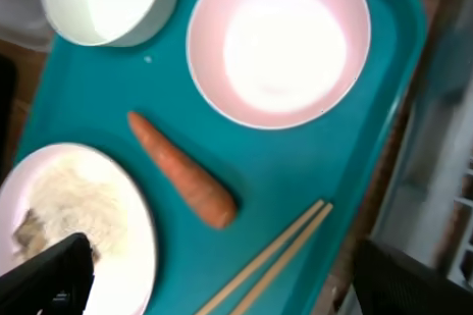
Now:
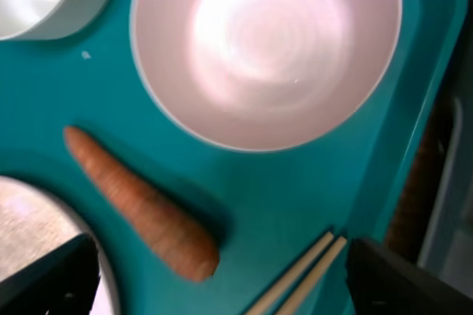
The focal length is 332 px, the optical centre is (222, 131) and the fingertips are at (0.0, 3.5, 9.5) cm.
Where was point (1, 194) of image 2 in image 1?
[77, 159]
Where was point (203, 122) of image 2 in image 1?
[229, 106]
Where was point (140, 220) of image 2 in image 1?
[179, 180]
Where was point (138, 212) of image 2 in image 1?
[178, 174]
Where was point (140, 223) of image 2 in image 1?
[179, 182]
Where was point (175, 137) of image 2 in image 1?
[208, 122]
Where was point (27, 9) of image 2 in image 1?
[111, 25]
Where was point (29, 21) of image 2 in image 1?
[113, 33]
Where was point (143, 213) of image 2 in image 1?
[182, 175]
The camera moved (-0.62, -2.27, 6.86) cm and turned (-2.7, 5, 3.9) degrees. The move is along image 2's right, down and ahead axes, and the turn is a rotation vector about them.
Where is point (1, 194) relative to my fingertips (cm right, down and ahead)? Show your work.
Same point in image 1: (77, 159)
Lens distortion: small
Without the rotation = (77, 159) rotated by (2.7, -5, -3.9) degrees = (44, 155)
Parallax in x = 44 - 1 = 43 px
Pixels from centre = 44 - 222 = -178 px
Depth = (focal length * move right - pixels from centre * move ahead) / parallax = (332 * (-0.62) - (-178) * 6.86) / 43 = (-205.84 - (-1221.08)) / 43 = 1015.24 / 43 = 23.6 cm
Right of the camera: about -15.9 cm
Down from the camera: about 4.5 cm
Offset = (right, down, depth) - fingertips = (-15.9, 4.5, 23.6) - (0.0, 3.5, 9.5) = (-15.9, 1.0, 14.1) cm
Between the fingers? no
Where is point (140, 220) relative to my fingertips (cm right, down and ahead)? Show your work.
Same point in image 1: (179, 180)
Lens distortion: small
Without the rotation = (179, 180) rotated by (2.7, -5, -3.9) degrees = (152, 169)
Parallax in y = 169 - 220 = -51 px
Pixels from centre = 169 - 131 = 38 px
Depth = (focal length * move down - pixels from centre * move ahead) / parallax = (332 * (-2.27) - 38 * 6.86) / (-51) = (-753.64 - 260.68) / (-51) = -1014.32 / (-51) = 19.9 cm
Right of the camera = (x - centre x) * depth / focal length = (140 - 222) * 19.9 / 332 = -4.9 cm
Down from the camera = (y - centre y) * depth / focal length = (220 - 131) * 19.9 / 332 = 5.3 cm
Offset = (right, down, depth) - fingertips = (-4.9, 5.3, 19.9) - (0.0, 3.5, 9.5) = (-4.9, 1.8, 10.4) cm
Between the fingers? no
